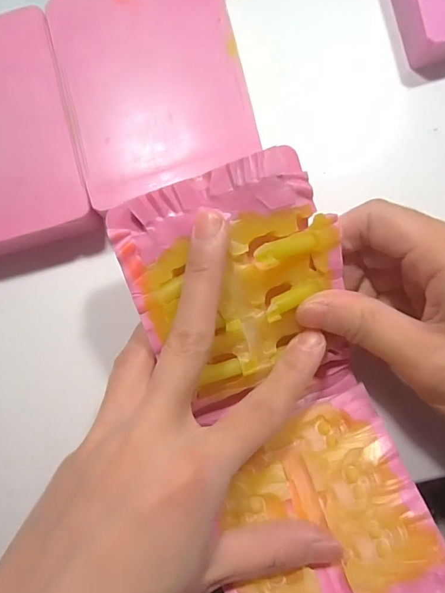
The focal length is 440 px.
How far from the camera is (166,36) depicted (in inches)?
7.97

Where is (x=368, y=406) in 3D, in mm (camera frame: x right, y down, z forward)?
(60, 46, 184)

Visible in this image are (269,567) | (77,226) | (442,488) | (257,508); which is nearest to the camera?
(269,567)

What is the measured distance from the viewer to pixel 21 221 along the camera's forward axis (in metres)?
0.197

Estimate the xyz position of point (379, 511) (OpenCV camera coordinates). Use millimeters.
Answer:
(58, 81, 161)

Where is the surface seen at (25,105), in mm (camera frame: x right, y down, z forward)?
(-90, -86, 199)

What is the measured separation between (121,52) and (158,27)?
0.020m

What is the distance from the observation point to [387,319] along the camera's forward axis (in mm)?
169

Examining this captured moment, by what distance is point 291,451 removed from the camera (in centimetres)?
18.4

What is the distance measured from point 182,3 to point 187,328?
14.9 centimetres

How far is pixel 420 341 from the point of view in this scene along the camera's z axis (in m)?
0.161

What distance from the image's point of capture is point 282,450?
0.186 metres

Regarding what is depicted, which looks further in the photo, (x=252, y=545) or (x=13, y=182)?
(x=13, y=182)

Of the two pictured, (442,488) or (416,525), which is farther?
(442,488)

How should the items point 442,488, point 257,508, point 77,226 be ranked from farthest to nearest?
point 442,488, point 77,226, point 257,508

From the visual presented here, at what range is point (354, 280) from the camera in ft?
0.652

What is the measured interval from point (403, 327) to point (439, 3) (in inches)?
6.01

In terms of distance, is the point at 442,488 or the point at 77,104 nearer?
the point at 77,104

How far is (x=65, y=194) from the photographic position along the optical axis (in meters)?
0.196

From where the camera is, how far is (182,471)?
13.3cm

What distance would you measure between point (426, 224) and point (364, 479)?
99 mm

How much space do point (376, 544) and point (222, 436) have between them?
7.1cm

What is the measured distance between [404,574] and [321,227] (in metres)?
0.127
